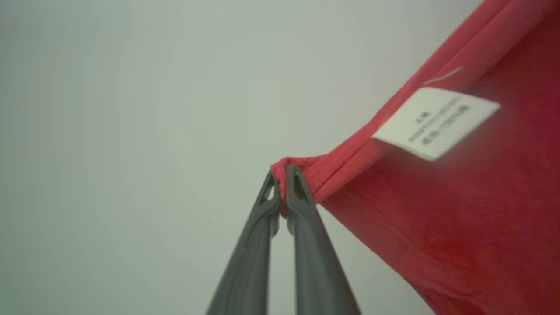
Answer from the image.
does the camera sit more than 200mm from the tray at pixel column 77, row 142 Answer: Not in view
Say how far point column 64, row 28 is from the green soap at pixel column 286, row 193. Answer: No green soap in view
